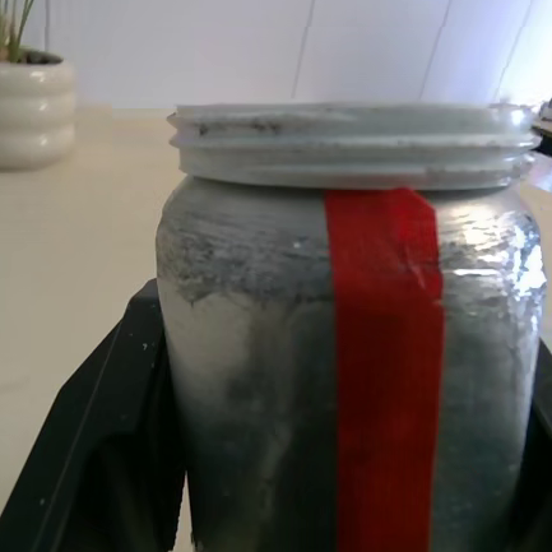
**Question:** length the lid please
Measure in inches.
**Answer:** I'd say 1.7 inches.

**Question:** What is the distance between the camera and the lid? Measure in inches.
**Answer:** I'd estimate 2.2 inches.

